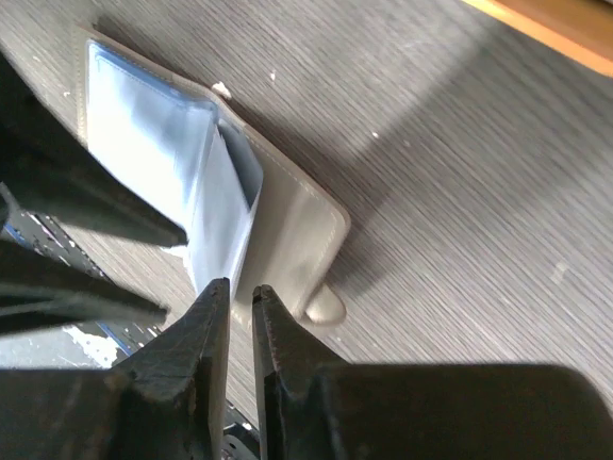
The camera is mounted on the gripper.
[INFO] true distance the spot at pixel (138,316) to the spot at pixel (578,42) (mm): 155
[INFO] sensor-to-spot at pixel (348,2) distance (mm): 149
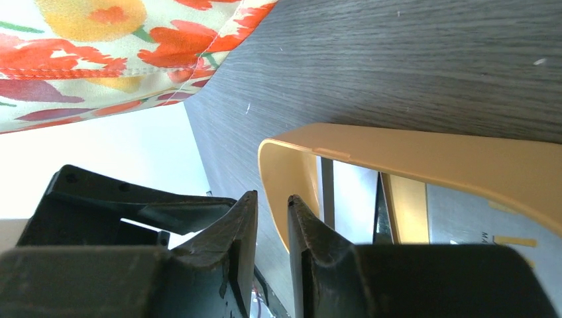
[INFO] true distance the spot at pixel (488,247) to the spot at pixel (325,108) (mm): 158
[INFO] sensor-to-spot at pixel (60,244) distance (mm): 176
